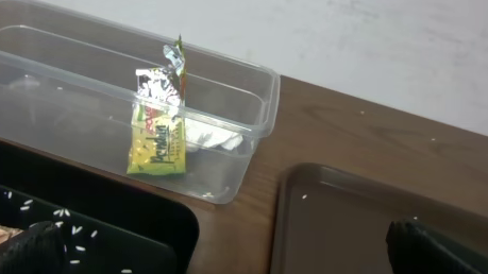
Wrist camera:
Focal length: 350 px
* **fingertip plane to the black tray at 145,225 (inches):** 5
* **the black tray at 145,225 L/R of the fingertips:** left
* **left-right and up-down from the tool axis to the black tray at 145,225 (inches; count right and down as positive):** -3, 5
